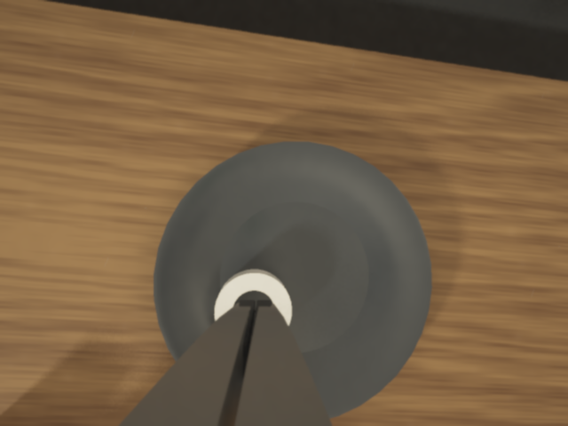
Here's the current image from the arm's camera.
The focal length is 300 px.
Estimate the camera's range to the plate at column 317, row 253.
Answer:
The plate at column 317, row 253 sits about 25.5 centimeters away.
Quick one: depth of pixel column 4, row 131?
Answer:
Maybe 23.6 centimeters.
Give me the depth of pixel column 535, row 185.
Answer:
Estimated at 28.3 centimeters.
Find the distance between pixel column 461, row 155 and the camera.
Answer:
Somewhere near 27.6 centimeters.
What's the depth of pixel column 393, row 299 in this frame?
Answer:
It's about 25.3 centimeters away.
